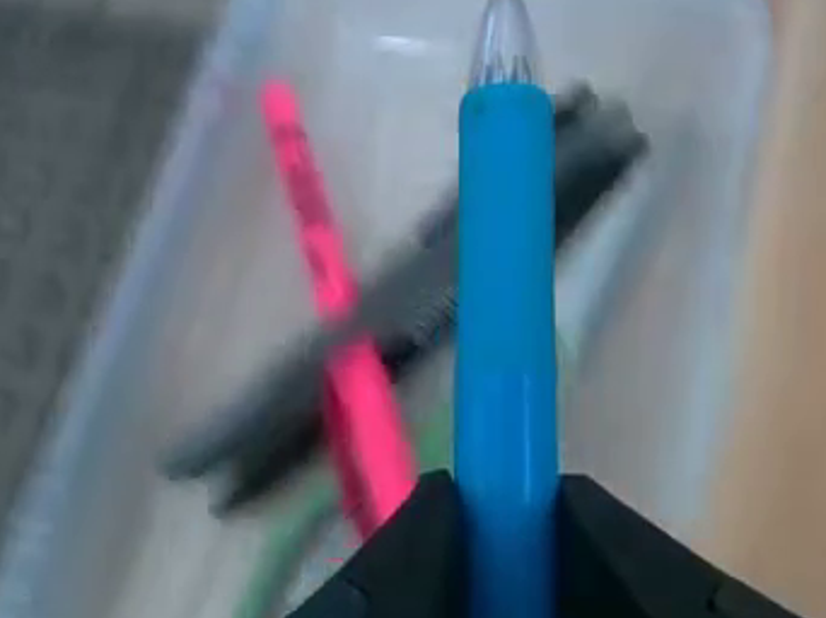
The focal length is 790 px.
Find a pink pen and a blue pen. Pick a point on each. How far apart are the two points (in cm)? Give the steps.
Pink pen: at (373, 450), depth ≈ 17.2 cm
Blue pen: at (505, 353), depth ≈ 9.8 cm
Difference in the image plane ≈ 3.0 cm
Depth difference = 17.2 − 9.8 = 7.4 cm
Distance = √(difference in the image plane² + depth difference²) = √(3.0² + 7.4²) = 8.0 cm
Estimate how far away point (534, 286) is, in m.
0.101
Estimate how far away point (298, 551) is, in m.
0.184
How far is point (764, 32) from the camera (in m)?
0.225
